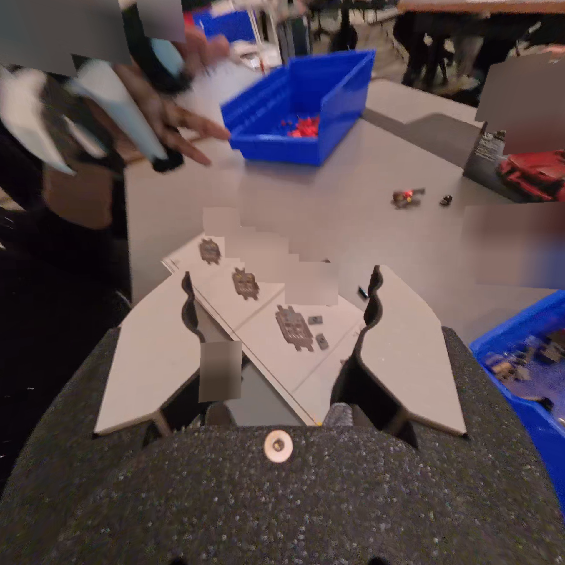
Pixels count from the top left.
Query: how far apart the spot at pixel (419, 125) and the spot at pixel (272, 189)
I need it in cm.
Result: 35.3
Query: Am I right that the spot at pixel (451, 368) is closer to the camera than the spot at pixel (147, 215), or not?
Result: yes
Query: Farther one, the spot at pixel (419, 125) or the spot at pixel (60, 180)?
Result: spot at pixel (419, 125)
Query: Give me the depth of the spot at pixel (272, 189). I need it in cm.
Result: 44.4
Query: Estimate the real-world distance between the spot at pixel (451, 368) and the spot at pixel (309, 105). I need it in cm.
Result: 73.4
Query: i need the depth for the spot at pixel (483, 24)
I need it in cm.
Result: 130.3
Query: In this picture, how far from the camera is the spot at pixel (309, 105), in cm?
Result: 61.9
